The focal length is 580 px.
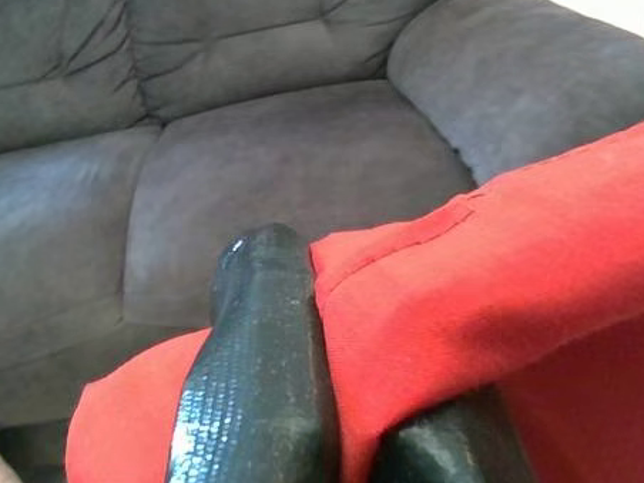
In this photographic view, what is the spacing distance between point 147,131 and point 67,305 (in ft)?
1.372

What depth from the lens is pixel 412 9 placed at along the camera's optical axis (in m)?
0.993

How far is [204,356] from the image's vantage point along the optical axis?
6.0 cm

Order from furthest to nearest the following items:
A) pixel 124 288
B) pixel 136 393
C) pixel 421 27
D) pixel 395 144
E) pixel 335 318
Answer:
pixel 421 27 > pixel 395 144 > pixel 124 288 > pixel 136 393 > pixel 335 318

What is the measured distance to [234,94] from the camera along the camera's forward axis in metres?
1.011

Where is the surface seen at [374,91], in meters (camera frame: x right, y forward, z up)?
(0.085, 0.956, 0.249)

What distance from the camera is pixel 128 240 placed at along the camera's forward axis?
28.75 inches

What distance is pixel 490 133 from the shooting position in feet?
2.299

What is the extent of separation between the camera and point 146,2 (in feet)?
3.218

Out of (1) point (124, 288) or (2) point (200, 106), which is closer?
(1) point (124, 288)

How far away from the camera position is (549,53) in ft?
2.367

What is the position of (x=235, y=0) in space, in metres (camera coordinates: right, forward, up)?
(-0.149, 0.973, 0.418)

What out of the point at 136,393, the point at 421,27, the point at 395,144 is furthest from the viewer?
the point at 421,27

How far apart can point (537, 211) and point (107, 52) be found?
1.073 metres

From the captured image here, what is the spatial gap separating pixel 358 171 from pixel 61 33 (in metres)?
0.626

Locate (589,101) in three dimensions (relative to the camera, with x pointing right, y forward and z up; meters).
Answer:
(0.282, 0.628, 0.149)

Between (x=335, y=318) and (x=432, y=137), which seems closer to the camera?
(x=335, y=318)

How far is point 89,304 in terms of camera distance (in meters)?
0.682

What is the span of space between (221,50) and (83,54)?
0.250 m

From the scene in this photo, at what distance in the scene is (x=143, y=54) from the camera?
1005 mm

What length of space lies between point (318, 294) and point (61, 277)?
70.2cm
